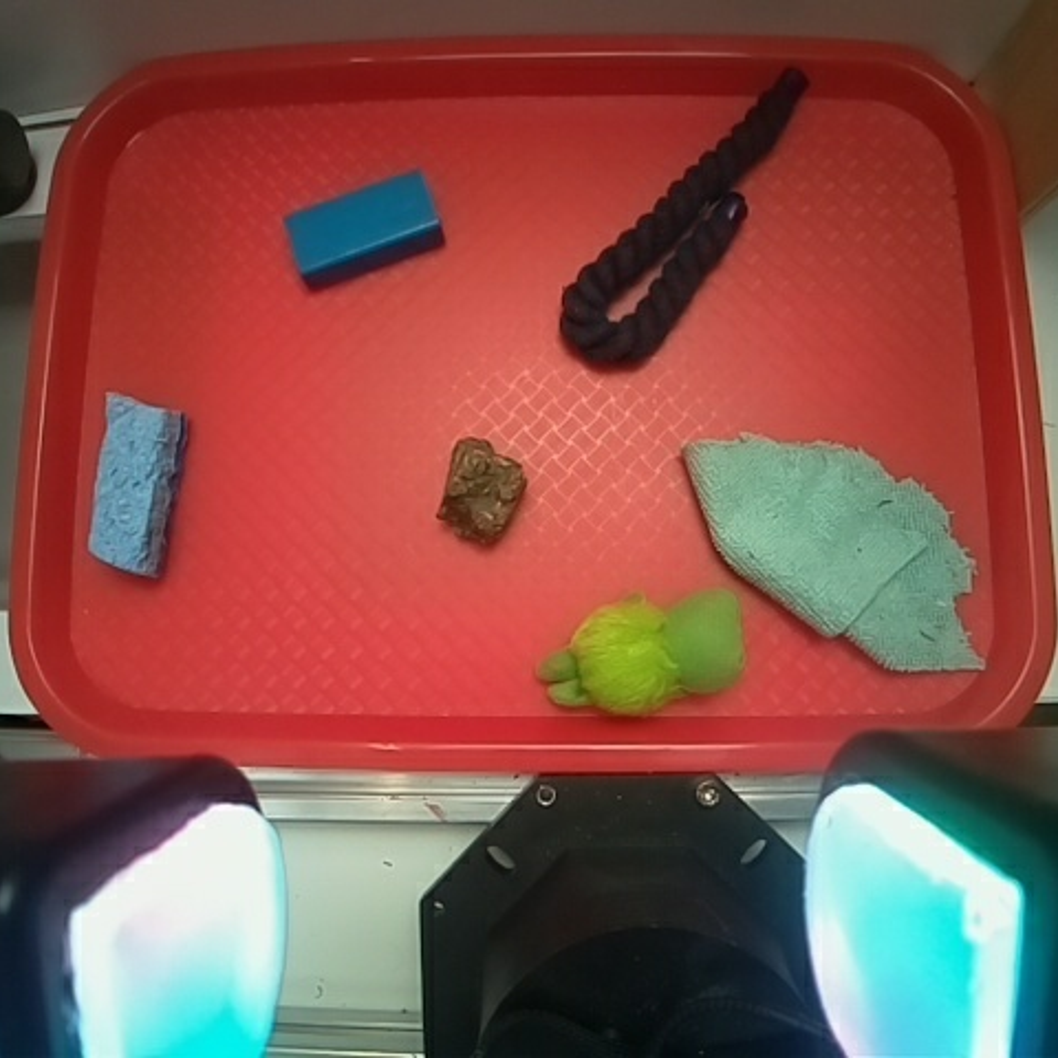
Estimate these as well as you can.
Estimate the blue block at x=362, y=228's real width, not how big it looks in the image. approximately 1.3 inches
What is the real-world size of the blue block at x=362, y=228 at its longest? approximately 2.5 inches
